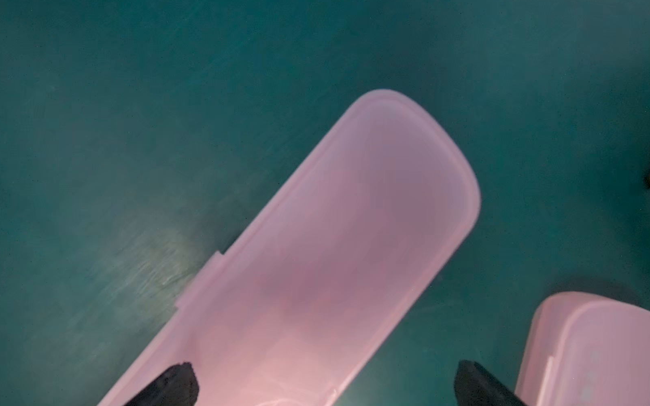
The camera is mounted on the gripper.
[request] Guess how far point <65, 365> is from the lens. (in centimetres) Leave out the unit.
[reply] 11.1
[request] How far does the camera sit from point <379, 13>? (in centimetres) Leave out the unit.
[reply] 12.4
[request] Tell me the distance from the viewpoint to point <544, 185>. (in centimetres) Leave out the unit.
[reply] 14.2
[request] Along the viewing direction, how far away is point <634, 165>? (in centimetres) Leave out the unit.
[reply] 15.0
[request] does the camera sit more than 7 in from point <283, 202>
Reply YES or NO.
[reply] NO
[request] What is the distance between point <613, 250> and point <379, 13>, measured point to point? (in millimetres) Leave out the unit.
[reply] 175
